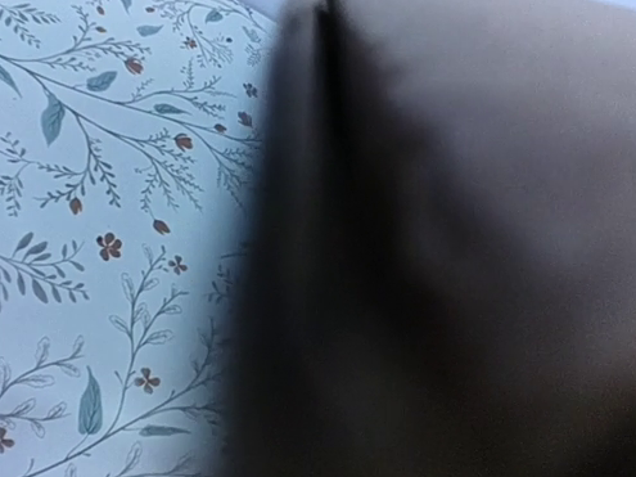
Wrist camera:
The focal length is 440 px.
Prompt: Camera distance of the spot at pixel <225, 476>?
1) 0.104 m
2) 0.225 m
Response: 2

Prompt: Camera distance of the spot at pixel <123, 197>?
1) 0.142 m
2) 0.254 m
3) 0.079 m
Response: 2

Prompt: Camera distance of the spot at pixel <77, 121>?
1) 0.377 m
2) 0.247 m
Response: 2

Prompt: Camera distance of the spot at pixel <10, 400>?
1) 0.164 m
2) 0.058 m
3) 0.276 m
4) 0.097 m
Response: 1

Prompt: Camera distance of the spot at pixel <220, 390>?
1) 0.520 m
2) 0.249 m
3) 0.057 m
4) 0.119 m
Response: 2

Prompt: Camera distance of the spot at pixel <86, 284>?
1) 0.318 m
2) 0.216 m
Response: 2

